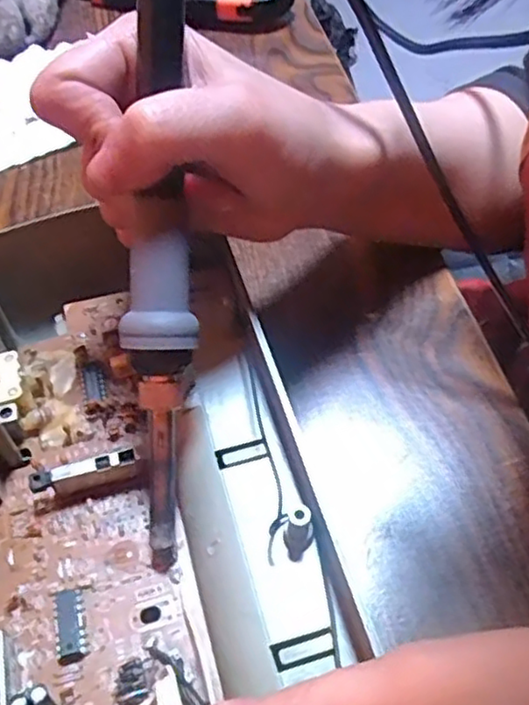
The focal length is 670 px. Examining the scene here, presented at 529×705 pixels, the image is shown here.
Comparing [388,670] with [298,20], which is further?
[298,20]

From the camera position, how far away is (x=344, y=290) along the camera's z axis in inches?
12.04

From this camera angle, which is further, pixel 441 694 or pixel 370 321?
pixel 370 321

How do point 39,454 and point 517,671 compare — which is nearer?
point 517,671

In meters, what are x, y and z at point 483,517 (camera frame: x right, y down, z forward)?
(0.077, 0.058, 0.240)

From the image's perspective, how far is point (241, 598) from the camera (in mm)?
188

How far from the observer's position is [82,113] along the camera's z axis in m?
0.194

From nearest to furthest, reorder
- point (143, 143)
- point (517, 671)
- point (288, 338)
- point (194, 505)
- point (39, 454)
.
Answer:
point (517, 671) < point (143, 143) < point (194, 505) < point (39, 454) < point (288, 338)

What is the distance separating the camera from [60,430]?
237 millimetres

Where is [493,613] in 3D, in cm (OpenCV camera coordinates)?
(7.3, 8.4, 21.9)

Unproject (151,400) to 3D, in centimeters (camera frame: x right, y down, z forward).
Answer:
(-3.4, 1.4, 19.9)

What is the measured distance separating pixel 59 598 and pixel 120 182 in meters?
0.124

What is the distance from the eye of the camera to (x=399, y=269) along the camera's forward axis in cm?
31.1

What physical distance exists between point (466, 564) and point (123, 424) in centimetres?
12.8

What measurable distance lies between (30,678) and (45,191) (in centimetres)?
24.7

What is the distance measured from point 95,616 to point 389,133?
189mm

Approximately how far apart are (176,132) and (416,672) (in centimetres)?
14.2

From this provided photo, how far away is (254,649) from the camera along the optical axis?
0.180 meters

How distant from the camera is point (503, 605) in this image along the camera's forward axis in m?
0.221

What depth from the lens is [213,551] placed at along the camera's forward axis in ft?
0.648

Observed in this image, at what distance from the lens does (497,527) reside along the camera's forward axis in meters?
0.238

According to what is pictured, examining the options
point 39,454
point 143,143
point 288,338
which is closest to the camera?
point 143,143

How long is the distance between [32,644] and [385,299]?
0.642ft
